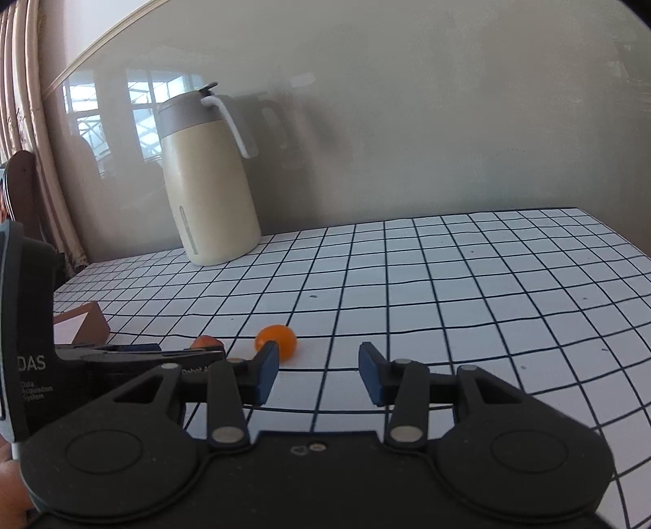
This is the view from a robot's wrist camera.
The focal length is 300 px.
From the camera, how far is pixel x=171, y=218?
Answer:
60.2 centimeters
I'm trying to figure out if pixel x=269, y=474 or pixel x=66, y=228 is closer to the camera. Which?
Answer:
pixel x=269, y=474
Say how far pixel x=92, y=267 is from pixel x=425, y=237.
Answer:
78.5 centimeters
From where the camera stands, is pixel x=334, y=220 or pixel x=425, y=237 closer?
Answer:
pixel x=425, y=237
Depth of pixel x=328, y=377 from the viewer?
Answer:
21.9 centimeters
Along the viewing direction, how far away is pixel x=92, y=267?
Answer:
63.9 centimeters
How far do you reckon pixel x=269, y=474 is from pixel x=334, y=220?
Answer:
51.2 centimeters
